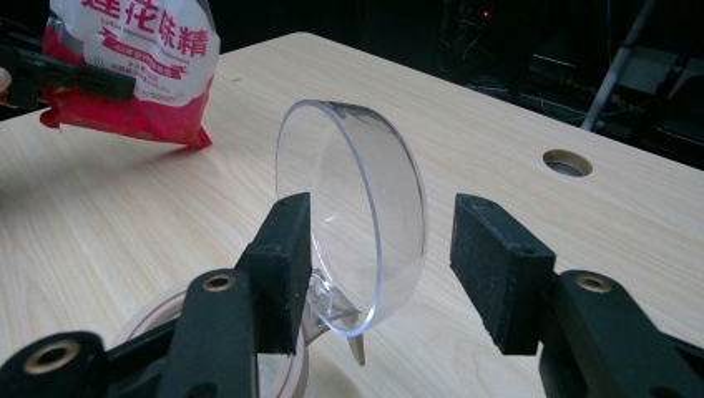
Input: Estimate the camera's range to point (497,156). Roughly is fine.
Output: approximately 399 mm
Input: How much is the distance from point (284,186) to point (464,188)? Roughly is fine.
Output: approximately 250 mm
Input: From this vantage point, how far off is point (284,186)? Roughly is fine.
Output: approximately 153 mm
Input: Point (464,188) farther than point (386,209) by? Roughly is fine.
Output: approximately 264 mm
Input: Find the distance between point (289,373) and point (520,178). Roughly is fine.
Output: approximately 318 mm
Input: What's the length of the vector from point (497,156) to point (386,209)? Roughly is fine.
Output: approximately 343 mm
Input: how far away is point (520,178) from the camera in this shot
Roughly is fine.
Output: approximately 371 mm
